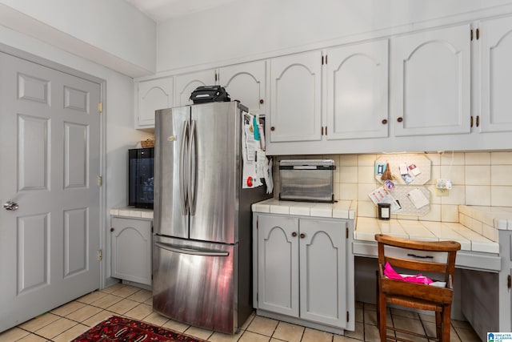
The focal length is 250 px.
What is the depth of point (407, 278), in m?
1.544
